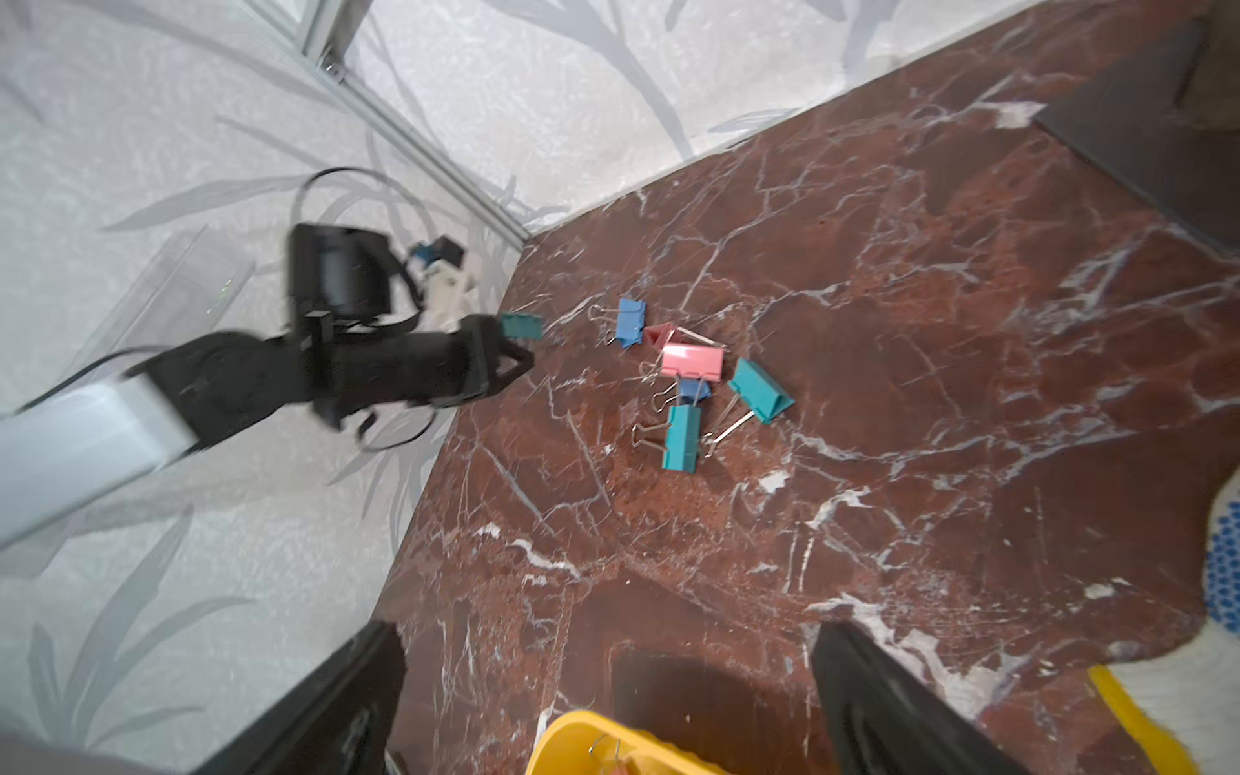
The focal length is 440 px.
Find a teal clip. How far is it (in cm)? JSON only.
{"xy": [768, 399], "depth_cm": 32.9}
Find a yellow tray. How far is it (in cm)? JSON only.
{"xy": [578, 733], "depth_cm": 27.3}
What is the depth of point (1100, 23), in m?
0.294
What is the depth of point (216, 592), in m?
0.570
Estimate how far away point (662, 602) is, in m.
0.334
